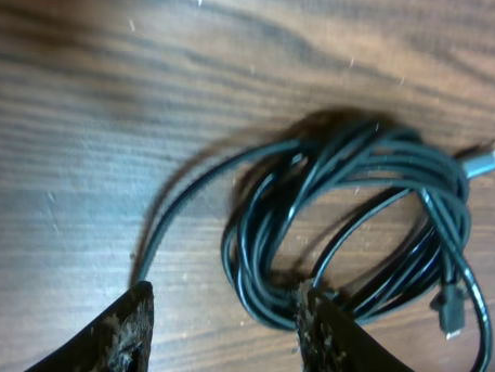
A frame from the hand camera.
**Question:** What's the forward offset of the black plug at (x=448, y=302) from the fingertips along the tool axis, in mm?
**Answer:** 57 mm.

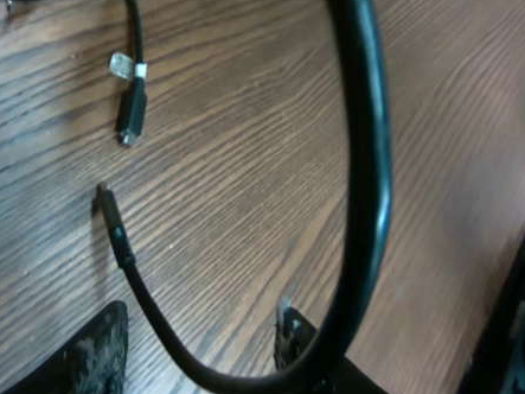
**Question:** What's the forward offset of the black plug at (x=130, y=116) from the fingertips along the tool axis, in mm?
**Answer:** 106 mm.

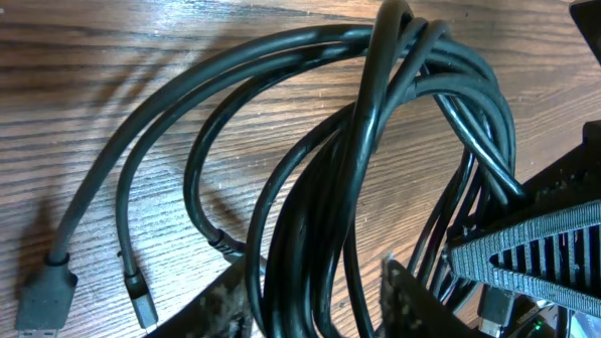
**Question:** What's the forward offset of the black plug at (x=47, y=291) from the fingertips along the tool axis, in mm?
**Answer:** 13 mm.

